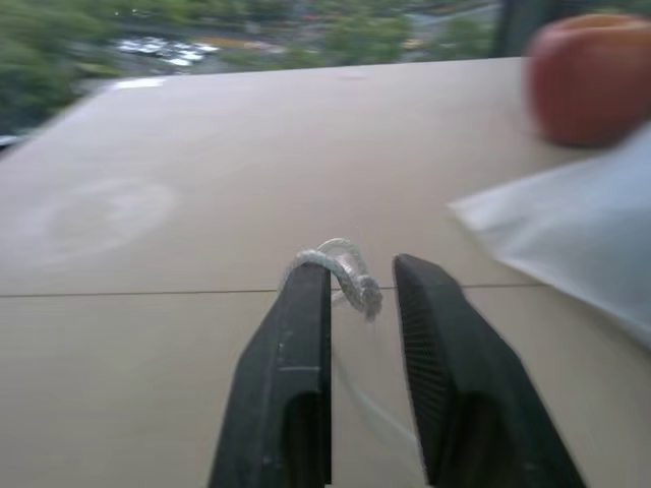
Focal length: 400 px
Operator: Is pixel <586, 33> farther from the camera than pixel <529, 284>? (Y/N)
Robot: Y
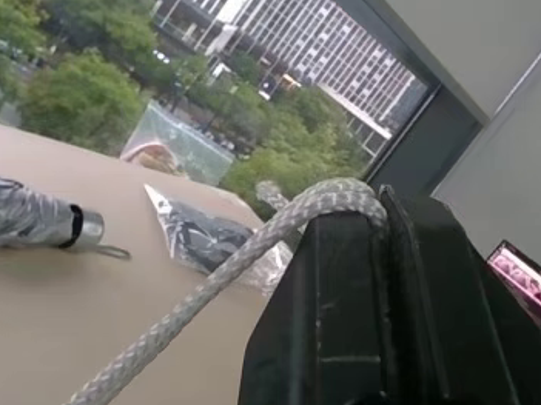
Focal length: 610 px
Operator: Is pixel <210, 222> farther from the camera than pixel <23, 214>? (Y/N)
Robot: Y
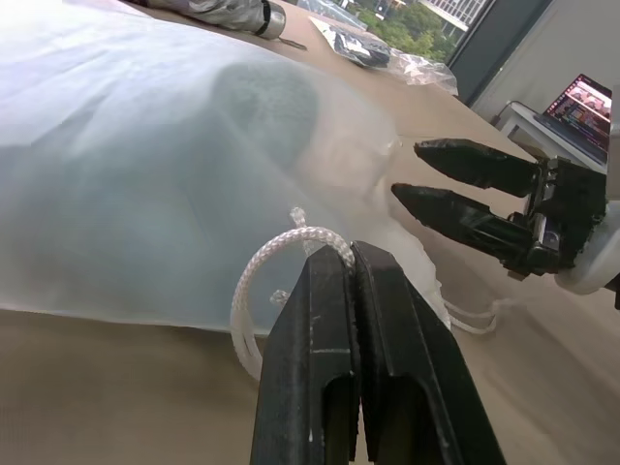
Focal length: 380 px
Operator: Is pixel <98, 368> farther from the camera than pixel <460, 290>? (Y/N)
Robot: N
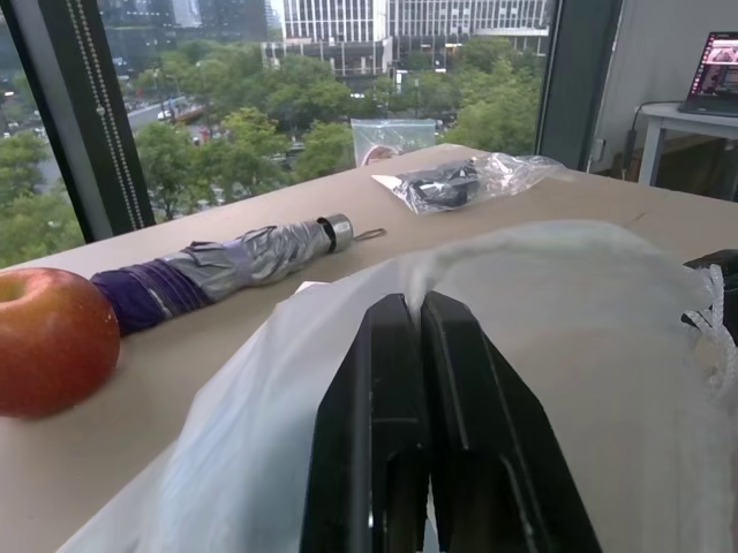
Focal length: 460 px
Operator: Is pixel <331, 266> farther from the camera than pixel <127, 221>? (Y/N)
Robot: N
